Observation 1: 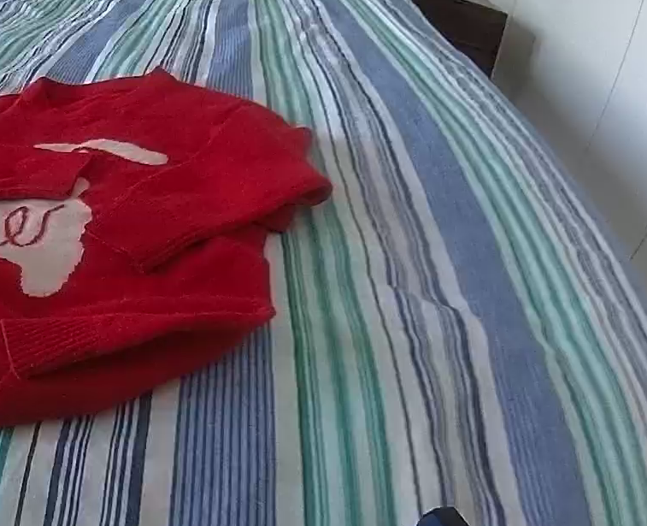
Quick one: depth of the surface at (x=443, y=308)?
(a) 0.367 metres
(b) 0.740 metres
a
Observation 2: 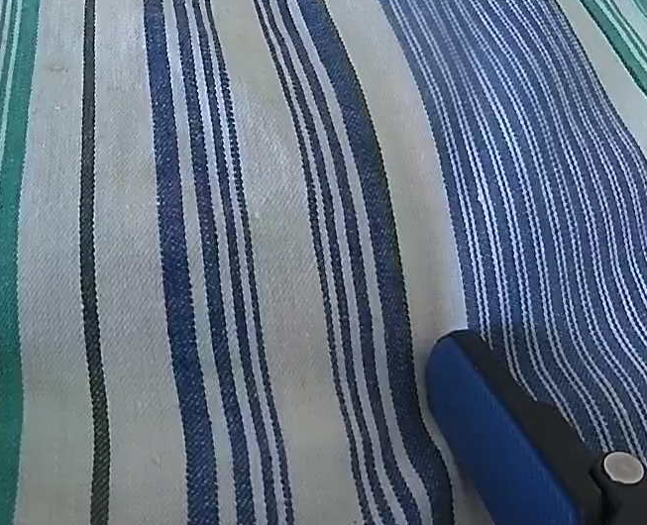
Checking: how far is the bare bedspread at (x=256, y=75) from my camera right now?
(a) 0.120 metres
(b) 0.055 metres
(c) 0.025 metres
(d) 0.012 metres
a
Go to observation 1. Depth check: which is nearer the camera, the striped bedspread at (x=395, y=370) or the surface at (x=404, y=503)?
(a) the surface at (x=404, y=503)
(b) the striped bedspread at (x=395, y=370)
a
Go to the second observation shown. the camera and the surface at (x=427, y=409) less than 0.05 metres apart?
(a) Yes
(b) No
b
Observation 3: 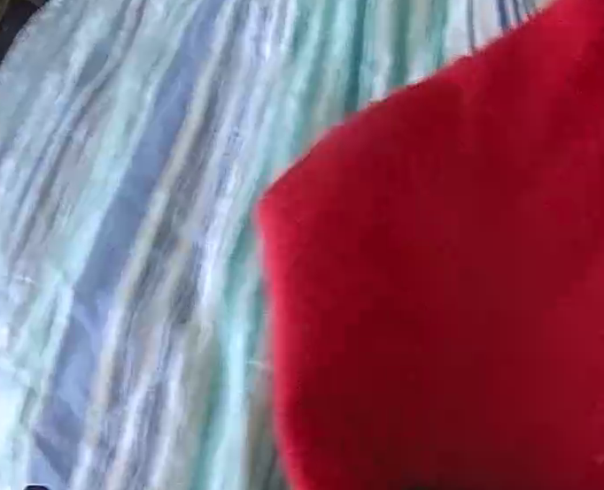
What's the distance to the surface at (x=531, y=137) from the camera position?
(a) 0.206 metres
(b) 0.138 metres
b
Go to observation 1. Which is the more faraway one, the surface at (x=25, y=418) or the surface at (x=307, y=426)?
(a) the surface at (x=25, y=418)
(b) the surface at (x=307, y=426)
b
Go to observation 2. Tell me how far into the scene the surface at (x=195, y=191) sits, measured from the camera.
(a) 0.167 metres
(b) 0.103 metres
b
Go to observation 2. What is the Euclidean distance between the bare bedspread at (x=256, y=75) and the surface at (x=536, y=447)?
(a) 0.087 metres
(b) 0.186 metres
a
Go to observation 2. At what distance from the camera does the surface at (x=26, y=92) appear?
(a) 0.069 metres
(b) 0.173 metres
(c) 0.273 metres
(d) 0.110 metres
d
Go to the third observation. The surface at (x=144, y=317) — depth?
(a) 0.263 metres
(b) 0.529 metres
a
